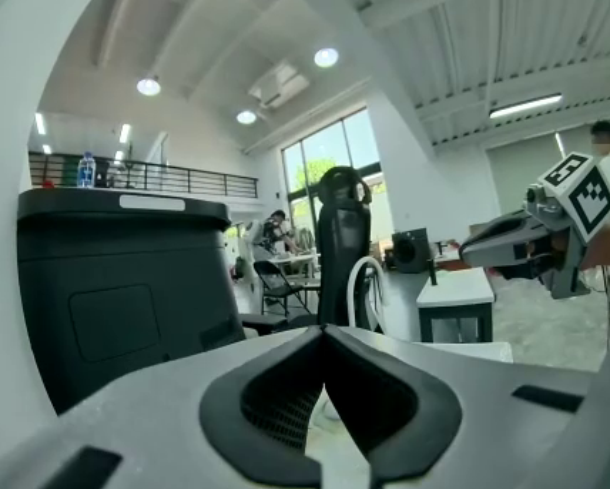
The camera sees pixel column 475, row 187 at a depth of 3.61 m.
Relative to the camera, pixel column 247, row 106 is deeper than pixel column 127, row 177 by 1.19 m.
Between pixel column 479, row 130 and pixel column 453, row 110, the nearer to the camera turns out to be pixel column 453, row 110.
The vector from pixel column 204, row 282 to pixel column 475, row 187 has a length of 5.01 m.
